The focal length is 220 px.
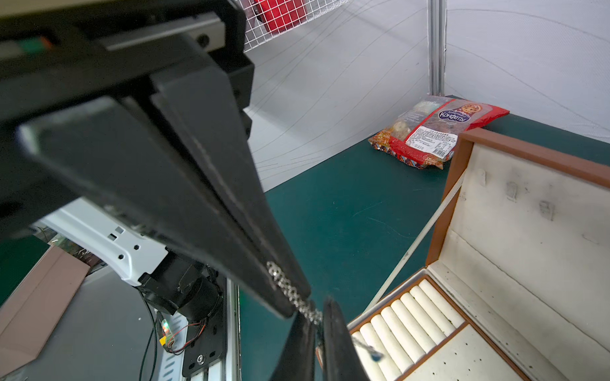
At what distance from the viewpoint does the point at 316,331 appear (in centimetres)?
7.7

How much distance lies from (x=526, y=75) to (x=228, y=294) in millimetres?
759

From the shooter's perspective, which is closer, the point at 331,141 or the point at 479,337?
the point at 479,337

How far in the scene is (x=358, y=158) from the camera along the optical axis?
0.63 m

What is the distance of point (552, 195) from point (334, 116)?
1.729 feet

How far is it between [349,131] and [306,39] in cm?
26.1

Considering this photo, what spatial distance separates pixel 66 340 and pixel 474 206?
79.9cm

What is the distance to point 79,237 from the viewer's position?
28.1 cm

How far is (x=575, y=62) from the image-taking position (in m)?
0.38

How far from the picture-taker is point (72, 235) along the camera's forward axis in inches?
10.98

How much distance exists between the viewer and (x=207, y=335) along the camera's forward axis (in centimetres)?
38.6

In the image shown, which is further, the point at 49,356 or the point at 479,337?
the point at 49,356

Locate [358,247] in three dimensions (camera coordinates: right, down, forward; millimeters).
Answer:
(104, 100, 423)

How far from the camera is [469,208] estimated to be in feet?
0.78

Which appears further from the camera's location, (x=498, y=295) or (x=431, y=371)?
(x=498, y=295)

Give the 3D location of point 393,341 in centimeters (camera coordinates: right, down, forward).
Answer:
(10.0, 15.8, 24.9)

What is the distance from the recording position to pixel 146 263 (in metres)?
0.32

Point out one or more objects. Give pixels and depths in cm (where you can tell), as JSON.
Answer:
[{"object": "box", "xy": [453, 186], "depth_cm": 23.7}, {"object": "chain", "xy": [287, 285]}]
